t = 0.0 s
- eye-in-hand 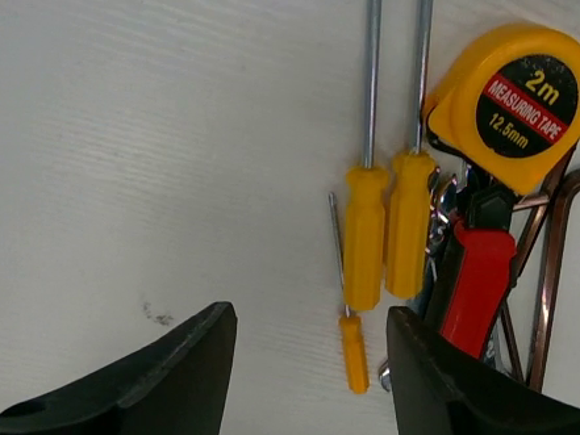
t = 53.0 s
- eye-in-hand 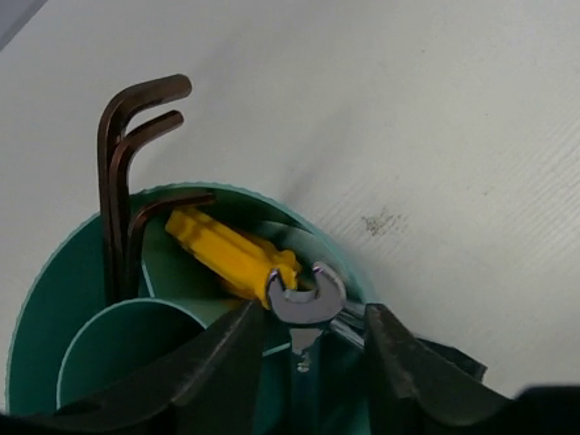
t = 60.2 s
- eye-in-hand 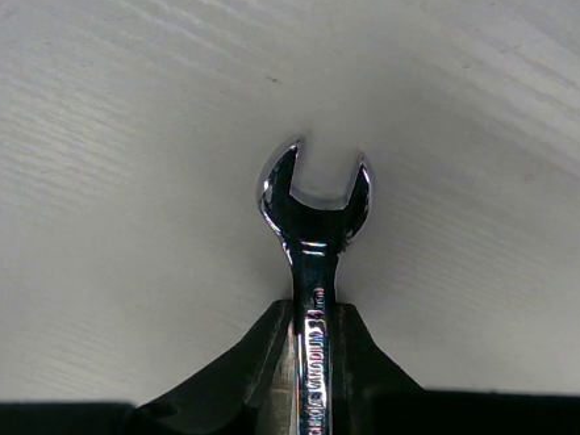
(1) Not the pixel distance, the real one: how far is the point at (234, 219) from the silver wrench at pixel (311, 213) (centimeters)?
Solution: 2.1 centimeters.
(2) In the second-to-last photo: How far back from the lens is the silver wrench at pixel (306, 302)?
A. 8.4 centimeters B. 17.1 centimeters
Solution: B. 17.1 centimeters
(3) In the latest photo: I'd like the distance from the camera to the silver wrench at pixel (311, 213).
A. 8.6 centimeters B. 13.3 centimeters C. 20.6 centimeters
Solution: B. 13.3 centimeters
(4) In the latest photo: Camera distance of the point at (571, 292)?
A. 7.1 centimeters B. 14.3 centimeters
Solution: B. 14.3 centimeters
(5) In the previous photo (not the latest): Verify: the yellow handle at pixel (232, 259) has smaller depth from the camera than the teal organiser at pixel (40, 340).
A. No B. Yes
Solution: B. Yes
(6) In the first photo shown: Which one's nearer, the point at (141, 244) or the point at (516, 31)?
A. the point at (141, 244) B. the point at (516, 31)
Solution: B. the point at (516, 31)
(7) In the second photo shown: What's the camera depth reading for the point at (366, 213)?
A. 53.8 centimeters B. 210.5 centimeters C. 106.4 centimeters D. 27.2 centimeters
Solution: D. 27.2 centimeters
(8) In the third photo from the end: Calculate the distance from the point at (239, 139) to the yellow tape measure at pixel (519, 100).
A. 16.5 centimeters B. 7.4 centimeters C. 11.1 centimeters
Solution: C. 11.1 centimeters
